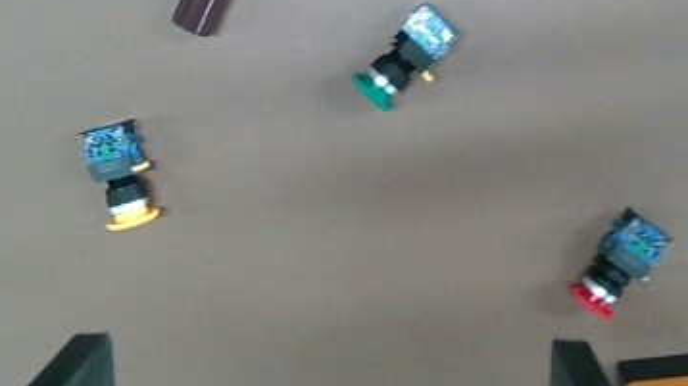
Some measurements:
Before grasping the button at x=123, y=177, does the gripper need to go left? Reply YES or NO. YES
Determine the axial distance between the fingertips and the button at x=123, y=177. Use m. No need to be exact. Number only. 0.39
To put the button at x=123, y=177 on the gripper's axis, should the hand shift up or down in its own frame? down
